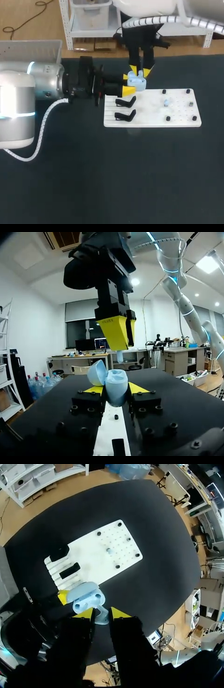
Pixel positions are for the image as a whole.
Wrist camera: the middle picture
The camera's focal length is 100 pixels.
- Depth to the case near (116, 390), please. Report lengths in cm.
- That's 9.4 centimetres.
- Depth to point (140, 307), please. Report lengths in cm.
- That's 301.1 centimetres.
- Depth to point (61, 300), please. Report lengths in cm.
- That's 267.0 centimetres.
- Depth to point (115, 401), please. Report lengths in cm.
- That's 9.5 centimetres.
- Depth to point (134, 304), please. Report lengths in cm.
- That's 301.6 centimetres.
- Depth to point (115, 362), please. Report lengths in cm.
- That's 271.4 centimetres.
